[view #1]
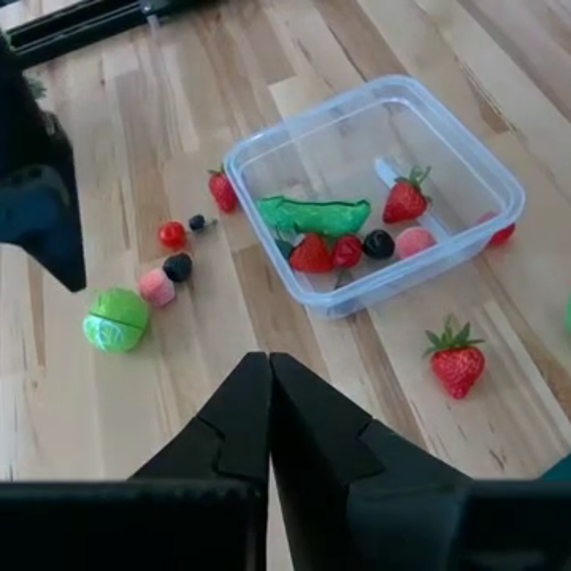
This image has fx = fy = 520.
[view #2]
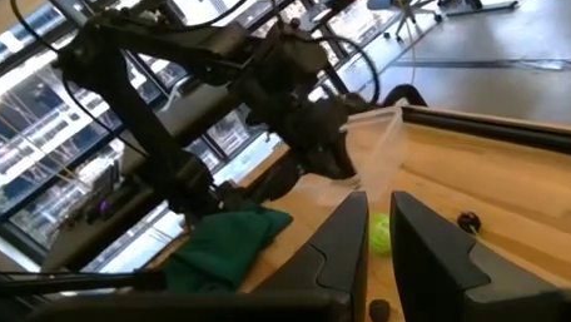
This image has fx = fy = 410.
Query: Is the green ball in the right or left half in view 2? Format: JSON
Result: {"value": "right"}
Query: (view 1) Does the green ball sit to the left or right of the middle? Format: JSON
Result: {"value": "left"}
